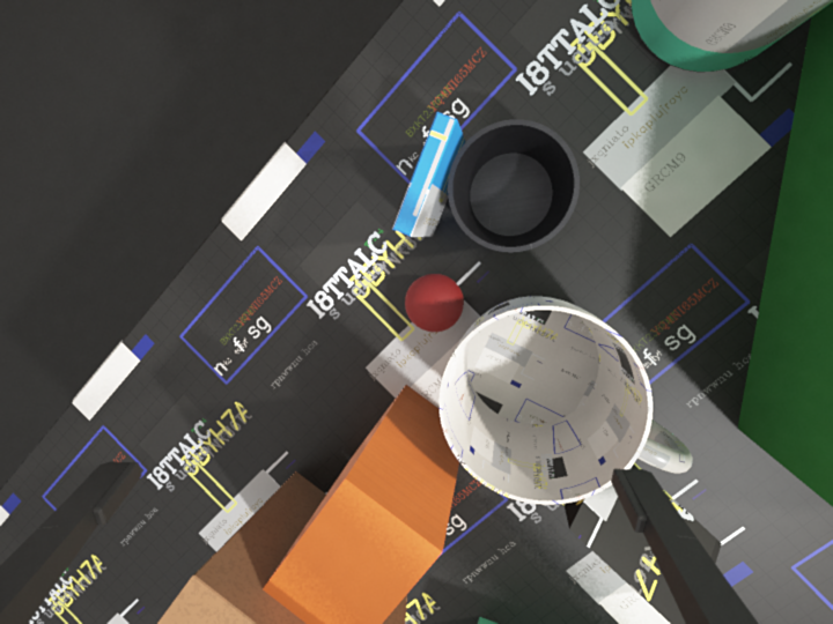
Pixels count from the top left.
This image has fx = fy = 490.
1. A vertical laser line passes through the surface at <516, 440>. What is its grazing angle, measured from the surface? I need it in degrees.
6
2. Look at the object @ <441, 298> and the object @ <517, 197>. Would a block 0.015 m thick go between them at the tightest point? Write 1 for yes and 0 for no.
1
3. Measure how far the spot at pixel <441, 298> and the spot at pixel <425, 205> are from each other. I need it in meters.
0.055
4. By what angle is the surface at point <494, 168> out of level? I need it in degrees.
0
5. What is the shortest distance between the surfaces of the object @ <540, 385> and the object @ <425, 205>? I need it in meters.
0.047
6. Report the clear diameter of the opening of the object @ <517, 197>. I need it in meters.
0.053
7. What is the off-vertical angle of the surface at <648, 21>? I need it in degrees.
0
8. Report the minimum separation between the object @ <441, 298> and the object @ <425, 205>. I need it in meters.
0.020
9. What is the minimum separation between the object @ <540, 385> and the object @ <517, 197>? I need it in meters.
0.022
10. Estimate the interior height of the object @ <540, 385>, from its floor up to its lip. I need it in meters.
0.073
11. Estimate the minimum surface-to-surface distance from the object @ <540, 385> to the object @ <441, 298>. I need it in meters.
0.008
